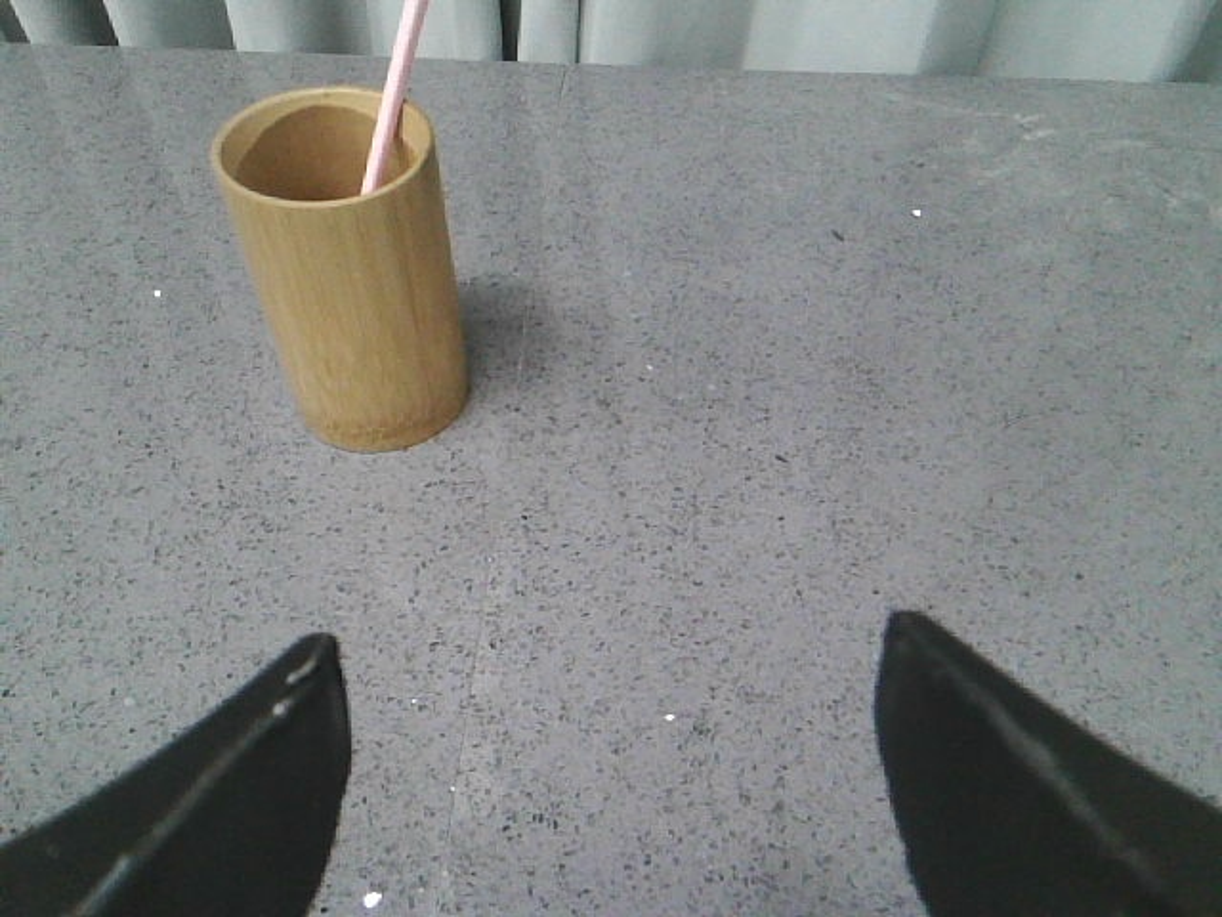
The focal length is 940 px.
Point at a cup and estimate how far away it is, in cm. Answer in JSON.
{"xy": [350, 266], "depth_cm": 33.2}
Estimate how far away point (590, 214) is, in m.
0.537
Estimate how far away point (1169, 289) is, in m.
0.497
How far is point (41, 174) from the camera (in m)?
0.552
